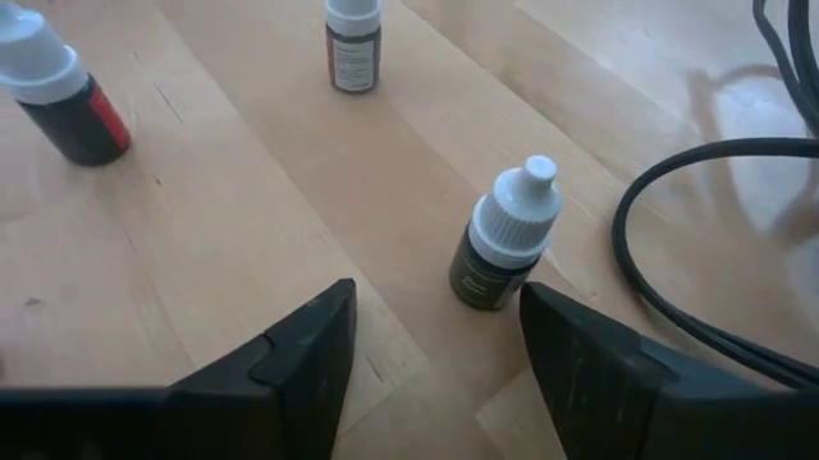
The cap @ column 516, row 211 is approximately 1.4 cm in width.
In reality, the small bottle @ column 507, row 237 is 1.7 cm wide.
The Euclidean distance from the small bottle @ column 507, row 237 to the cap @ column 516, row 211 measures 0.6 cm.
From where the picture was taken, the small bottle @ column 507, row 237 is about 8.1 cm away.
